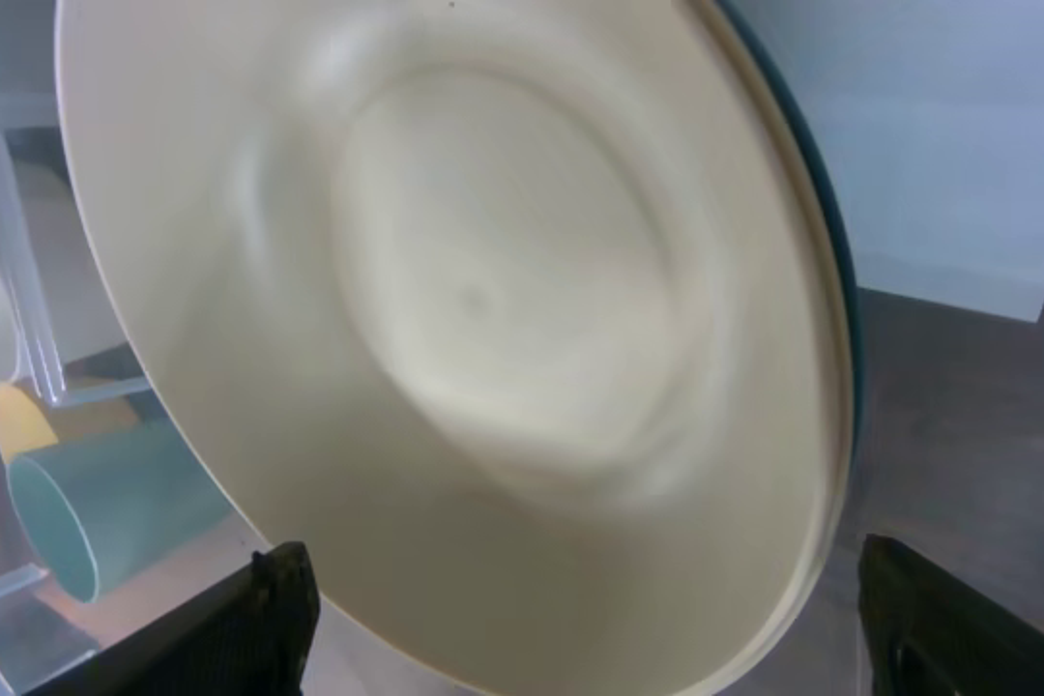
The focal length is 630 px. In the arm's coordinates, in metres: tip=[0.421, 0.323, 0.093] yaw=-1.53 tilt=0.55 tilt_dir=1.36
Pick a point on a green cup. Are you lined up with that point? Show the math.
Green cup: pixel (116, 495)
Going straight down, the gripper lands at: (712, 426)
Gap right in the image ≈ -0.250 m
Gap up in the image ≈ -0.081 m
Image right, in the arm's axes = (cos(yaw), sin(yaw)) = (cos(-1.53), sin(-1.53)) = (0.041, -0.999)
Image up, in the arm's axes = (-sin(yaw), cos(yaw)) = (0.999, 0.041)
Move = gap right × image right + gap up × image up = -0.250 × (0.041, -0.999) + (-0.081) × (0.999, 0.041) = (-0.091, 0.246) m
Goal = tip + move = (0.421, 0.323) + (-0.091, 0.246) = (0.330, 0.569) m
Length of the move = √((-0.091)² + 0.246²) = 0.262 m
Lined up (within 0.02 m)? 0.262 ≥ 0.02, so no
